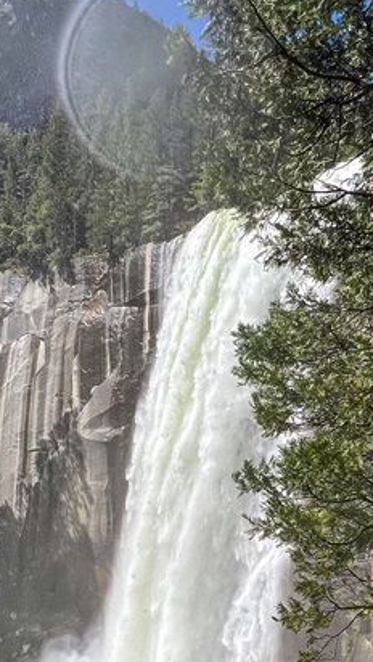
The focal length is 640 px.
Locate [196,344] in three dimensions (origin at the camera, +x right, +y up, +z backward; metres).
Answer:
(0.30, -0.50, -16.57)

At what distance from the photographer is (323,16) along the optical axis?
163 inches

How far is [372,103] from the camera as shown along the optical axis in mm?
4588

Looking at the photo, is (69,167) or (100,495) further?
(69,167)

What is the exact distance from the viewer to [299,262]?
5.35 meters

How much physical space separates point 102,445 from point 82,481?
4.79 ft

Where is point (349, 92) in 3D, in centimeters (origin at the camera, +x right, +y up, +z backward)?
(108, 150, -452)

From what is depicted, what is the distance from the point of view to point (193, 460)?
15253 millimetres

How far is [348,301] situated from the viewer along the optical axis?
4723mm

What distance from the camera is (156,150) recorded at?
2920cm

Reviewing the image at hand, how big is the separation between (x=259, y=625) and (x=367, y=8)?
1092cm

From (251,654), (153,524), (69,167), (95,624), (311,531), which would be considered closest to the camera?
(311,531)

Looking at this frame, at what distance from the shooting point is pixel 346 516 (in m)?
3.87

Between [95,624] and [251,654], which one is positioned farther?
[95,624]

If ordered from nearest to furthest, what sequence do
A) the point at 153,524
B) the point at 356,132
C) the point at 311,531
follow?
the point at 311,531 → the point at 356,132 → the point at 153,524

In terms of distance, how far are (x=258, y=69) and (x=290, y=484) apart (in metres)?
3.15

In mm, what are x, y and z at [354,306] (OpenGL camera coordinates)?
(1209, 137, -4630)

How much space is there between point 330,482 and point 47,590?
63.1 feet

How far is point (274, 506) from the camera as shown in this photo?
13.0 feet

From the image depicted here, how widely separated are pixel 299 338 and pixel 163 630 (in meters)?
11.5

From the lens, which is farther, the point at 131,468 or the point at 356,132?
the point at 131,468

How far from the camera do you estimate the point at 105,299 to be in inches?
865

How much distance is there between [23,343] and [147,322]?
18.4 feet
